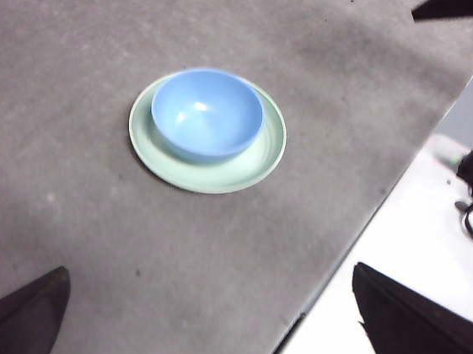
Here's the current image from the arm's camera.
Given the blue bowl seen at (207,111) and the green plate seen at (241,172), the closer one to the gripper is the green plate.
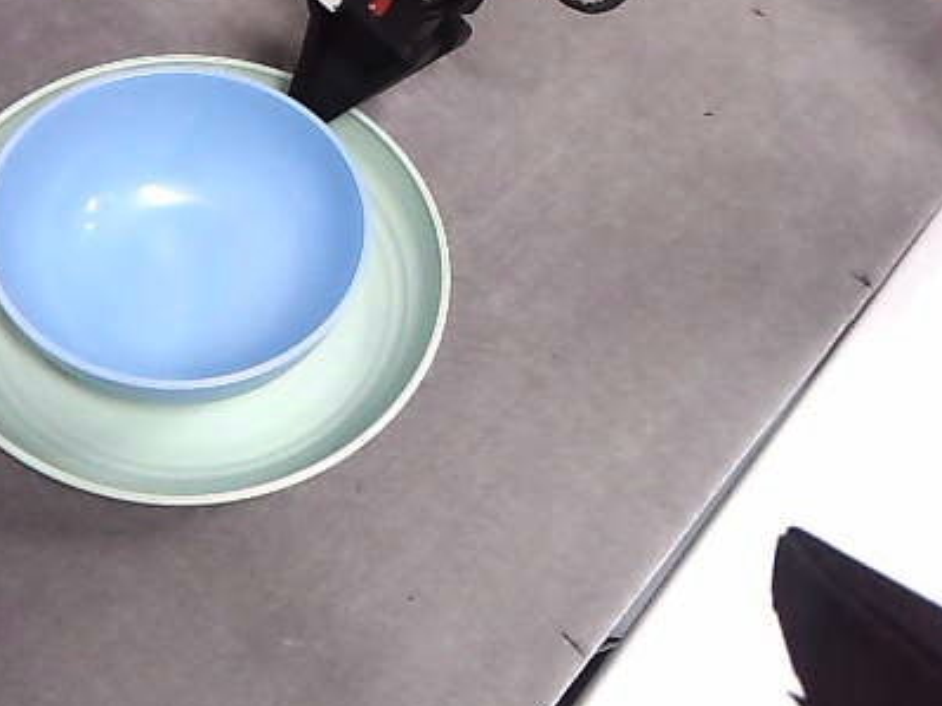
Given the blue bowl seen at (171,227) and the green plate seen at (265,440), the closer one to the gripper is the green plate.
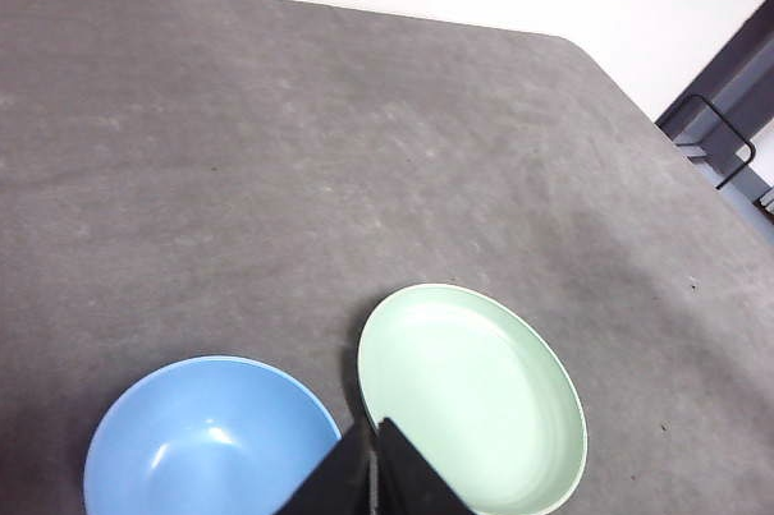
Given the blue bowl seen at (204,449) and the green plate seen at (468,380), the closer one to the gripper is the blue bowl.
